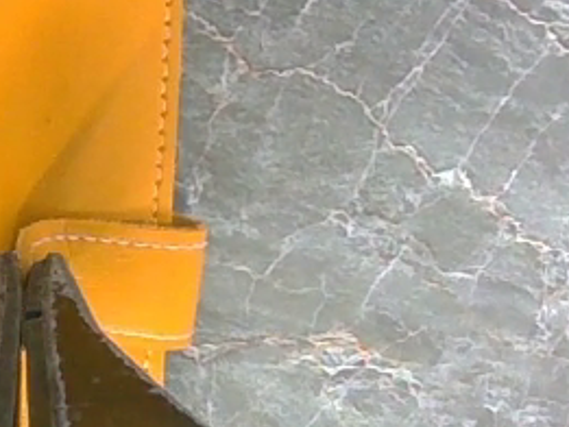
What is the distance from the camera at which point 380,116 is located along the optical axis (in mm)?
183

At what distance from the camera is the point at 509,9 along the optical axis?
0.603 feet

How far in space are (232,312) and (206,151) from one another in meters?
0.034

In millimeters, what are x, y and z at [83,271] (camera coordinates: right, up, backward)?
(-33, -10, -154)

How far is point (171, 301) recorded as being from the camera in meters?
0.163

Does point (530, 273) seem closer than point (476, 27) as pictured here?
No

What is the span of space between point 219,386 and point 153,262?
4.4cm

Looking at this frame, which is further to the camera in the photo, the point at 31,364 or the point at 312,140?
the point at 312,140

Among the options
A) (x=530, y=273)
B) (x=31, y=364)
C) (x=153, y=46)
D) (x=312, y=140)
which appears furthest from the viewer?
(x=530, y=273)

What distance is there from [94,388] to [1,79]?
0.218ft

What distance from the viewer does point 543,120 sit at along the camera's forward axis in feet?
0.643

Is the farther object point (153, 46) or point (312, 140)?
point (312, 140)

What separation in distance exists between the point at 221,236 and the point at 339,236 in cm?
2.3

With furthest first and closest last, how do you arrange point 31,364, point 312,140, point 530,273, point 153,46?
point 530,273 → point 312,140 → point 153,46 → point 31,364

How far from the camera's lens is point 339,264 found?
0.192 meters

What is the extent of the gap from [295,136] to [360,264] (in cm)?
3.1

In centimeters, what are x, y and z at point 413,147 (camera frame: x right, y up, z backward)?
(2.3, 1.3, -18.8)

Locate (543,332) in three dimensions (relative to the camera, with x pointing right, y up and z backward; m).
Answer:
(0.051, -0.024, -0.216)

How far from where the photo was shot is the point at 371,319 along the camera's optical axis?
0.200 m

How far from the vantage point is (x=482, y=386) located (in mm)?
217

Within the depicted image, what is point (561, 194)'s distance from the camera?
0.204 meters

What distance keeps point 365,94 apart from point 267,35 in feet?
0.074

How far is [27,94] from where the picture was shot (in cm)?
14.2
